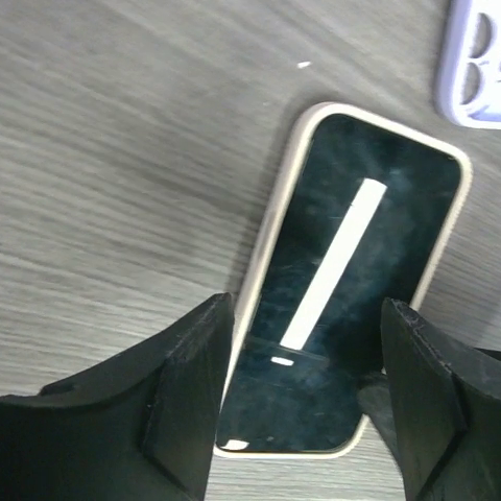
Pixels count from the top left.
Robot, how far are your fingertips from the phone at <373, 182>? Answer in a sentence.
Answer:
It's 0.057 m.
